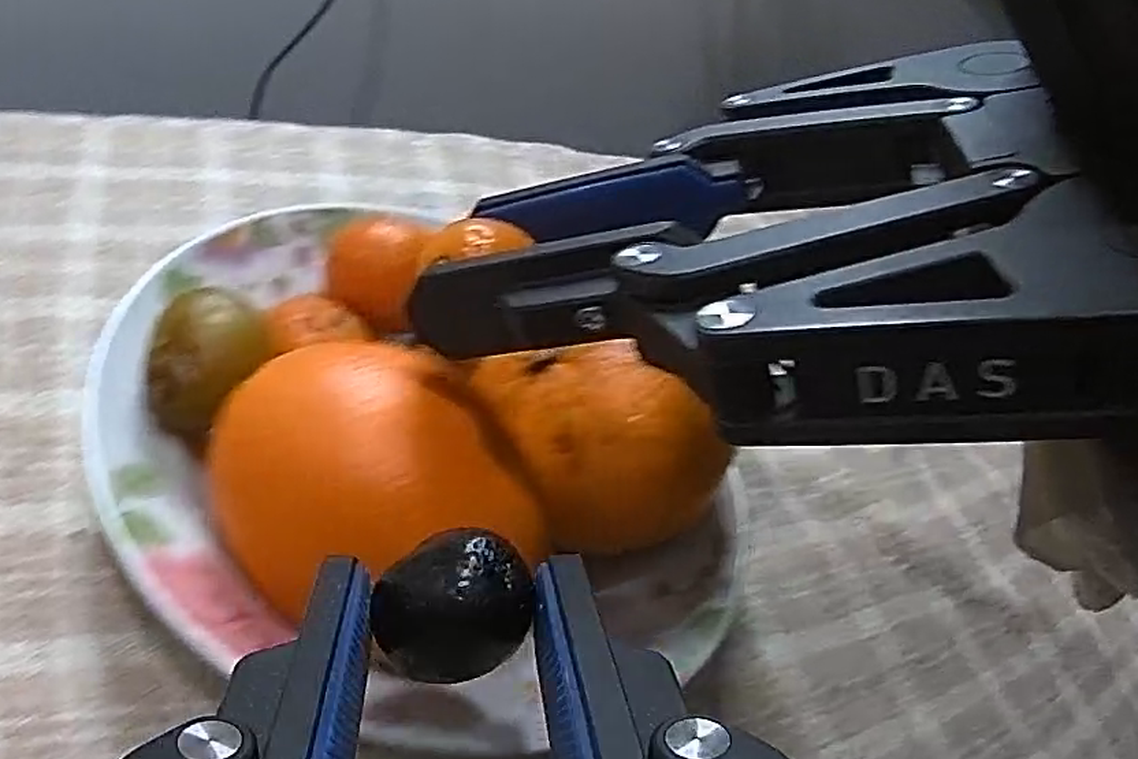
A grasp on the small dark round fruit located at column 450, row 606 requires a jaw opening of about 2.5cm.
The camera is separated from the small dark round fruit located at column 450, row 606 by 11.3cm.
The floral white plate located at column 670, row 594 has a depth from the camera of 21.0cm.
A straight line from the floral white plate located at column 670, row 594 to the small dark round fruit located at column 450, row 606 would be 11.5cm long.
